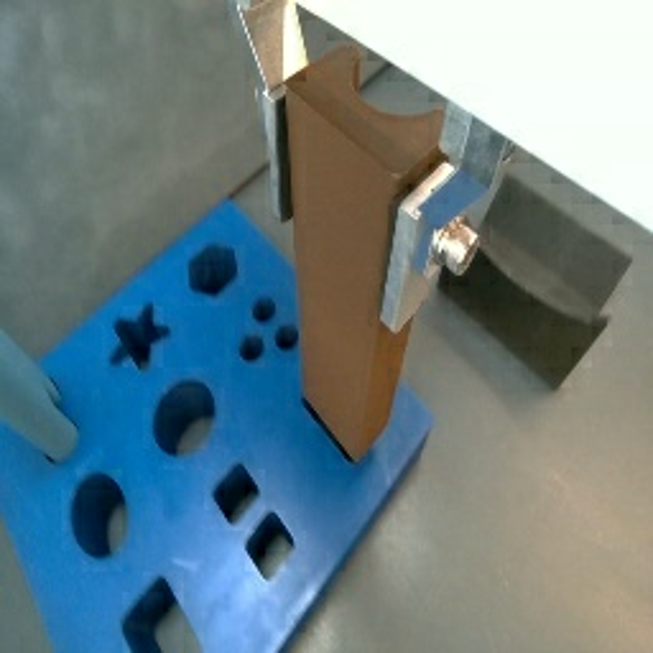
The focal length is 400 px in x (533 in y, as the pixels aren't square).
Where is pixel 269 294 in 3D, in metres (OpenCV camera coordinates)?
(-0.039, -0.020, 0.312)

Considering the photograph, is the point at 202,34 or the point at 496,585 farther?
the point at 202,34

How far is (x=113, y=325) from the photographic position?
30.6 cm

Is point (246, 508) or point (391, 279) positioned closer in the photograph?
point (391, 279)

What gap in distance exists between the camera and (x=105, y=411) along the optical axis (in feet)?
0.90

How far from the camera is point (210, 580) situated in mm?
229

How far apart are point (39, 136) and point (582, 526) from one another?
0.48 m

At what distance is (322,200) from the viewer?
13.7 cm

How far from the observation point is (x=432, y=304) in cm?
36.4

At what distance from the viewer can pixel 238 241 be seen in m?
0.34

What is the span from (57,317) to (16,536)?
0.16 metres

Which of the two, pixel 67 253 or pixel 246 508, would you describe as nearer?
pixel 246 508

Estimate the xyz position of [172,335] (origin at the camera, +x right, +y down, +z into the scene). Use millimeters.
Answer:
(-110, 3, 300)

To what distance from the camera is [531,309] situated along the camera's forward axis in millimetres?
303

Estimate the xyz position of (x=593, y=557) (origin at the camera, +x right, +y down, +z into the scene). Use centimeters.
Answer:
(18.8, 11.7, 27.1)

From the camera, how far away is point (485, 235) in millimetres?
387

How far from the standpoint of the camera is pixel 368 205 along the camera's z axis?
12.0cm

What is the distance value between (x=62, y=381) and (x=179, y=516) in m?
0.12

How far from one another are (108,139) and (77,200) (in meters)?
0.05

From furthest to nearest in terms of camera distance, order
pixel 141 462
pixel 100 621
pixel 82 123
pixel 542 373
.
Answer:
pixel 82 123 → pixel 542 373 → pixel 141 462 → pixel 100 621

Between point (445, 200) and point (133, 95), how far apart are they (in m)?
0.36

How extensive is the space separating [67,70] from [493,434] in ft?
1.39

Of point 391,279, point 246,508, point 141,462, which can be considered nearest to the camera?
point 391,279
